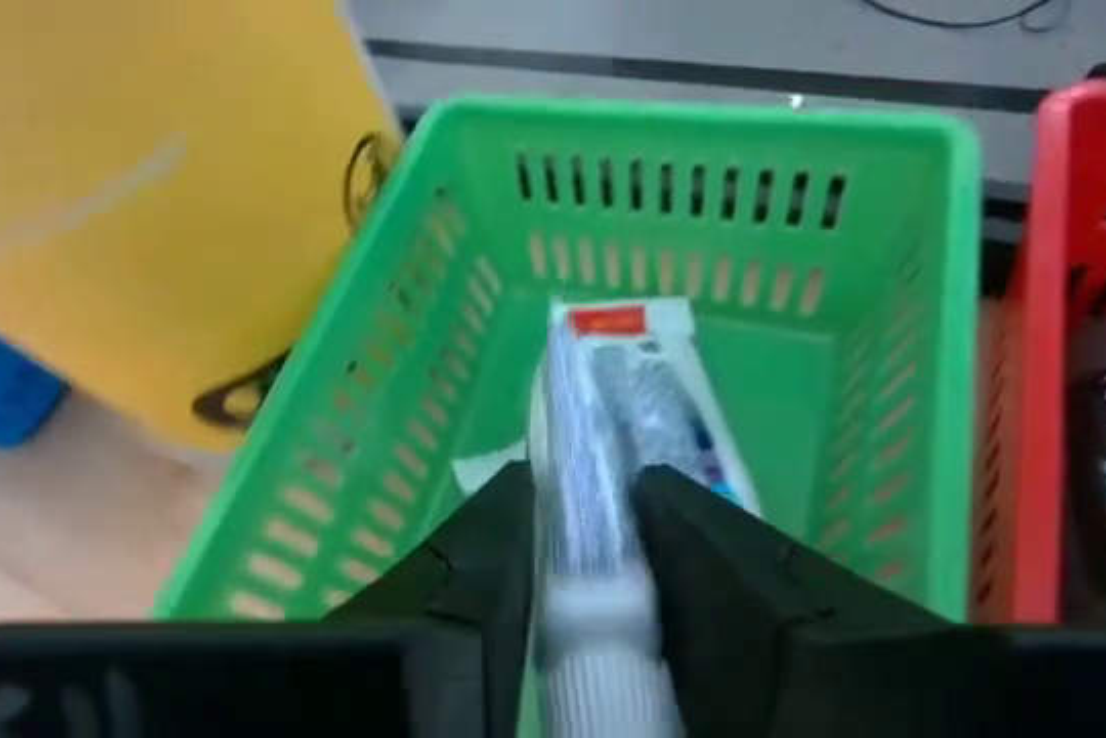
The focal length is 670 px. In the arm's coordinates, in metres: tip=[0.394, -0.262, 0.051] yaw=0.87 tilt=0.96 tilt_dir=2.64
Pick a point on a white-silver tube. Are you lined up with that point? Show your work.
White-silver tube: pixel (580, 464)
Going straight down, the gripper lands at: (583, 490)
Gap right in the image ≈ 0.001 m
Gap up in the image ≈ 0.000 m
Image right, in the arm's axes = (cos(yaw), sin(yaw)) = (cos(0.87), sin(0.87)) = (0.645, 0.764)
Image up, in the arm's axes = (-sin(yaw), cos(yaw)) = (-0.764, 0.645)
Move = gap right × image right + gap up × image up = 0.001 × (0.645, 0.764) + 0.000 × (-0.764, 0.645) = (0.001, 0.001) m
Goal = tip + move = (0.394, -0.262) + (0.001, 0.001) = (0.395, -0.261) m
Distance to move = √(0.001² + 0.001²) = 0.001 m
Lined up (within 0.02 m)? 0.001 < 0.02, so yes
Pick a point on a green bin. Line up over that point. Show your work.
Green bin: pixel (883, 370)
Going straight down, the gripper lands at: (583, 490)
Gap right in the image ≈ 0.056 m
Gap up in the image ≈ 0.029 m
Image right, in the arm's axes = (cos(yaw), sin(yaw)) = (cos(0.87), sin(0.87)) = (0.645, 0.764)
Image up, in the arm's axes = (-sin(yaw), cos(yaw)) = (-0.764, 0.645)
Move = gap right × image right + gap up × image up = 0.056 × (0.645, 0.764) + 0.029 × (-0.764, 0.645) = (0.014, 0.061) m
Goal = tip + move = (0.394, -0.262) + (0.014, 0.061) = (0.408, -0.201) m
Distance to move = √(0.014² + 0.061²) = 0.063 m
Already lined up (within 0.02 m)? 0.063 ≥ 0.02, so no
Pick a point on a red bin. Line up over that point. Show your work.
Red bin: pixel (1088, 349)
Going straight down, the gripper lands at: (583, 490)
Gap right in the image ≈ 0.099 m
Gap up in the image ≈ 0.035 m
Image right, in the arm's axes = (cos(yaw), sin(yaw)) = (cos(0.87), sin(0.87)) = (0.645, 0.764)
Image up, in the arm's axes = (-sin(yaw), cos(yaw)) = (-0.764, 0.645)
Move = gap right × image right + gap up × image up = 0.099 × (0.645, 0.764) + 0.035 × (-0.764, 0.645) = (0.037, 0.098) m
Goal = tip + move = (0.394, -0.262) + (0.037, 0.098) = (0.431, -0.164) m
Distance to move = √(0.037² + 0.098²) = 0.105 m
Already lined up (within 0.02 m)? 0.105 ≥ 0.02, so no
